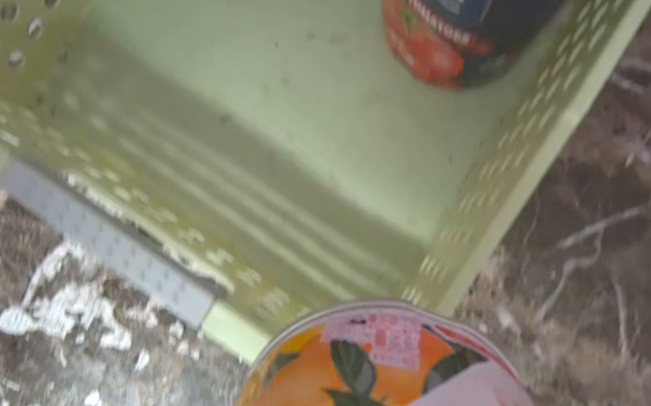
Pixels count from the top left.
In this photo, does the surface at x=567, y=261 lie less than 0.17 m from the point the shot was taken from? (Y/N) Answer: N
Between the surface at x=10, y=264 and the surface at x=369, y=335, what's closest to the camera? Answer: The surface at x=369, y=335 is nearer.
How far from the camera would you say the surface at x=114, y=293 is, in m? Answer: Roughly 0.264 m.
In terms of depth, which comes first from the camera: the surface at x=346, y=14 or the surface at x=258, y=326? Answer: The surface at x=258, y=326, it seems.
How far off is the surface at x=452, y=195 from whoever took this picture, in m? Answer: 0.255 m or so.
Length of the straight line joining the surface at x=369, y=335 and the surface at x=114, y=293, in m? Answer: Best guess: 0.207 m.
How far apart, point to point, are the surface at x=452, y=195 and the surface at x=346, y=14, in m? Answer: 0.093 m
